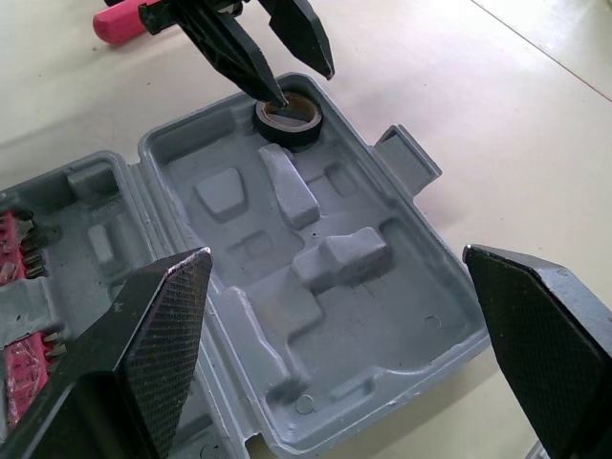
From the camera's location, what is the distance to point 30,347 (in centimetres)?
17.7

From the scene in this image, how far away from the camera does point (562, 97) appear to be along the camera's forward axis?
0.256 meters

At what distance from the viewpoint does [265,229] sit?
21.3 centimetres

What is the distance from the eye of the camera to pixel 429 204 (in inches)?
8.62

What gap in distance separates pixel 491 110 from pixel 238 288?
0.666 feet

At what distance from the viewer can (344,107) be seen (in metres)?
0.255

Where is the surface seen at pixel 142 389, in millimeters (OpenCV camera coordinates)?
(-26, 25, 60)

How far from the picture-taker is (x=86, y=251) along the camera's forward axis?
0.209m

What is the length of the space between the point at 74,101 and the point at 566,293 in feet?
1.024

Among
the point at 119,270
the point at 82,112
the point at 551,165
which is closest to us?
the point at 119,270

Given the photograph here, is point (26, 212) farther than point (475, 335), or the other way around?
point (26, 212)

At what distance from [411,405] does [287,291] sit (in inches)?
3.14

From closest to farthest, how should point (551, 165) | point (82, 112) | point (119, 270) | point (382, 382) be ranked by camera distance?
point (382, 382)
point (119, 270)
point (551, 165)
point (82, 112)

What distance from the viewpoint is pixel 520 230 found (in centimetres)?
20.9

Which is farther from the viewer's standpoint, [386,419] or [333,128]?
[333,128]

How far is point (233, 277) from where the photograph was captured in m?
0.201

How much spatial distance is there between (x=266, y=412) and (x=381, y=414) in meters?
0.049

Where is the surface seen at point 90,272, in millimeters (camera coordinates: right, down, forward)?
(-116, 22, 202)

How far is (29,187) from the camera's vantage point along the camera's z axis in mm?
212

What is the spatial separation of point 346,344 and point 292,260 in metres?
0.051

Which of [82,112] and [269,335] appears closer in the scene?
[269,335]

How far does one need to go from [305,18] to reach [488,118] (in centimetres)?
13.6

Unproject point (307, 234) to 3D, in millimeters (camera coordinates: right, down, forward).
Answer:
(1, 1, 207)
